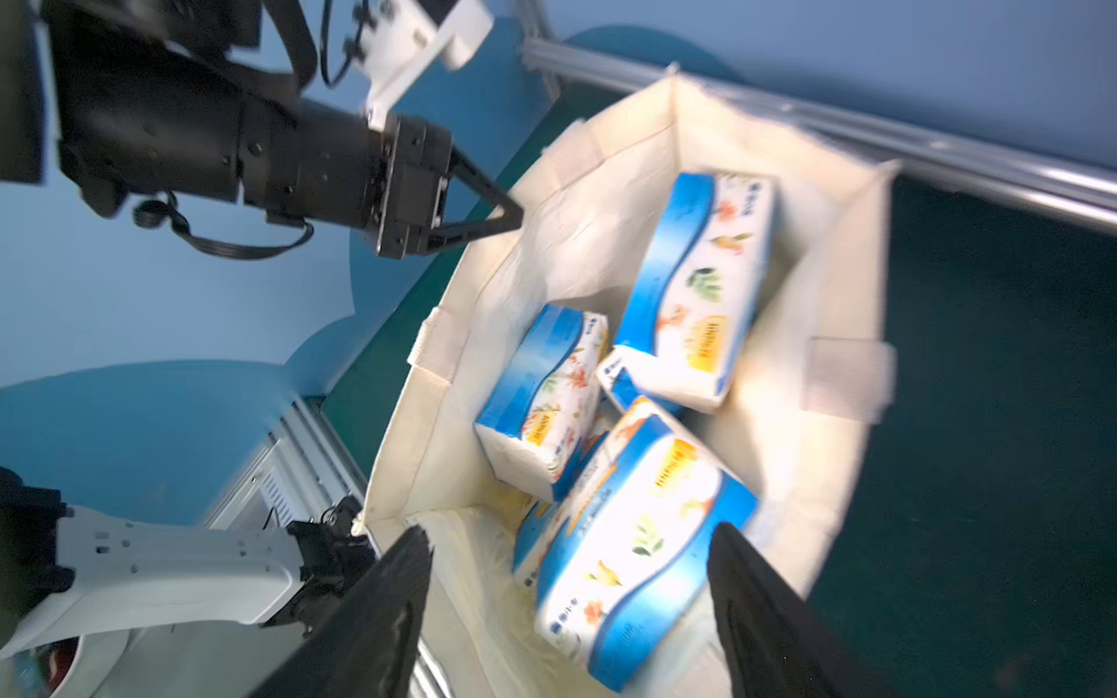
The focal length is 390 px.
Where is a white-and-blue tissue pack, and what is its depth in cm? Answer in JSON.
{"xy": [692, 306], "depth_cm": 25.5}
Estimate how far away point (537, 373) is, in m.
0.307
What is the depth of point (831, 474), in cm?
18.0
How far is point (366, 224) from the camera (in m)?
0.226
